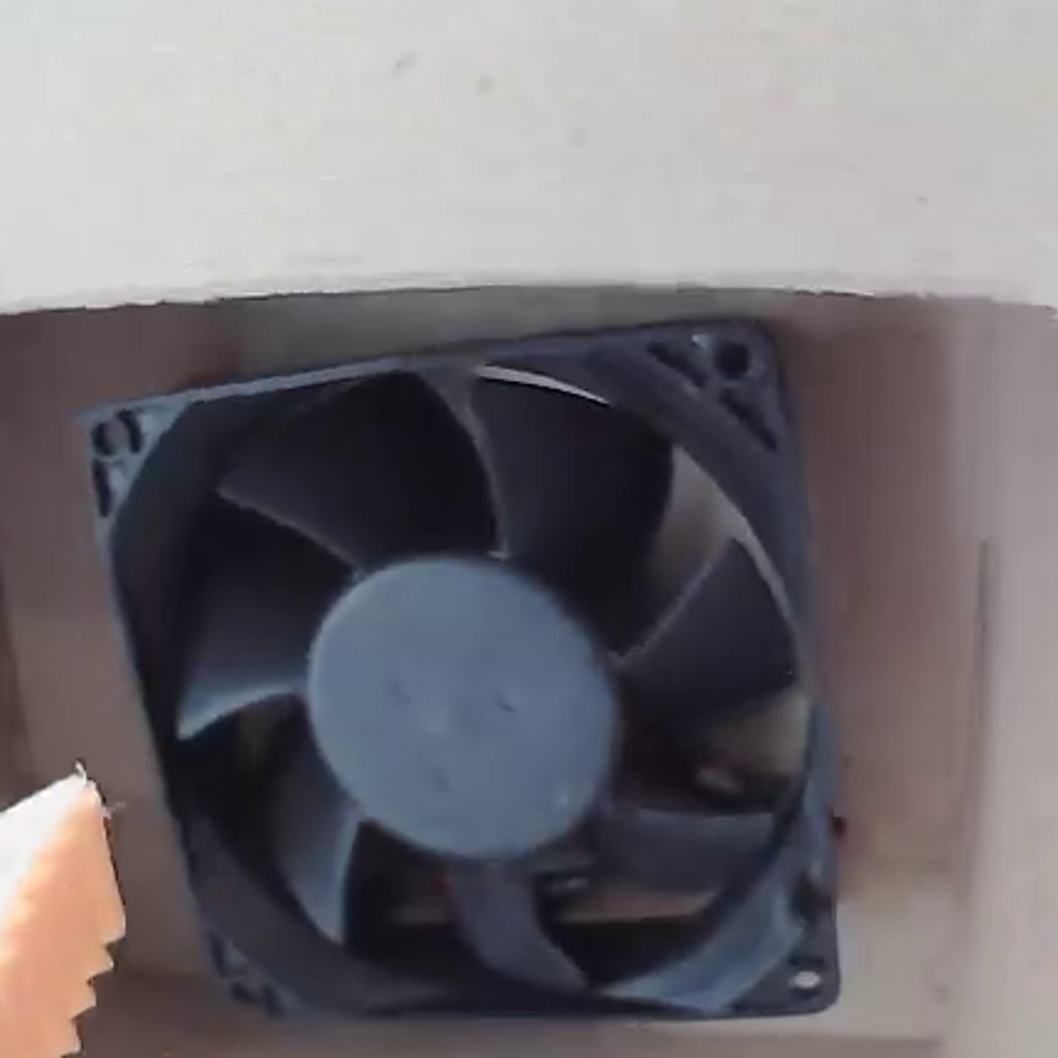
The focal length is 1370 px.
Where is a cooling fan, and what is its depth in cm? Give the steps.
Position in the image: (441, 697)
Edge pixels: (150, 726), (811, 661)
Apparent size = √((811 − 150)² + (726 − 661)²) = 664 px
Physical size ≈ 9.2 cm
Depth = focal length × physical size ÷ apparent size = 1370 × 9.2 ÷ 664 = 19.0 cm
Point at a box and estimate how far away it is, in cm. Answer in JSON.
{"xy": [997, 212], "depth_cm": 9.2}
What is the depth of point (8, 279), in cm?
10.4
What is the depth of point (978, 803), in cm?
18.9
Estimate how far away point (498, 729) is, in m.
0.17
